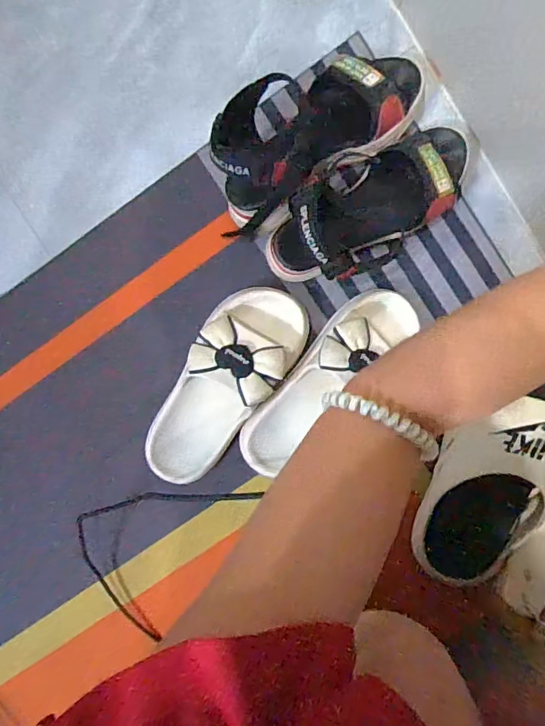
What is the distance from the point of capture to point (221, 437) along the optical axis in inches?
20.13

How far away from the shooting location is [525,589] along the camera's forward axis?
20.07 inches

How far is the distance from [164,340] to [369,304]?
0.230 meters

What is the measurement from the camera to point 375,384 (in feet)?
0.865

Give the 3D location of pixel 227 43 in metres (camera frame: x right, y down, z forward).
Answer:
(-0.051, -0.363, 0.538)

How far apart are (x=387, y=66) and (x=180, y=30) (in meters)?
0.238

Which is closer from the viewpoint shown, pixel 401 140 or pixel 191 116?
pixel 401 140

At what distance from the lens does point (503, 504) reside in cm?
51.5

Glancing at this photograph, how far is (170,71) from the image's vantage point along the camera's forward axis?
0.531 meters

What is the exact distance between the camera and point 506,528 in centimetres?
51.3

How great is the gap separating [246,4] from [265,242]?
0.889 ft

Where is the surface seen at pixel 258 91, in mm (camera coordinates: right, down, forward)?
(-14, -261, 453)

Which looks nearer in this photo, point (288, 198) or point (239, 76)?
point (288, 198)

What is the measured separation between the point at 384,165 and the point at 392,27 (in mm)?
150

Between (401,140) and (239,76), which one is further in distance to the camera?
(239,76)

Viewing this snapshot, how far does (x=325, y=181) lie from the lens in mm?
493

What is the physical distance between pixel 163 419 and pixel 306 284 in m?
0.218

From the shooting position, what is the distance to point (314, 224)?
1.648 ft

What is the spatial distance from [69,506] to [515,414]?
1.564 feet

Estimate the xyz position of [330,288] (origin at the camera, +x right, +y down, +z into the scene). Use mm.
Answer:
(66, -84, 535)

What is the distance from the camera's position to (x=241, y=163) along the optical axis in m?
0.466
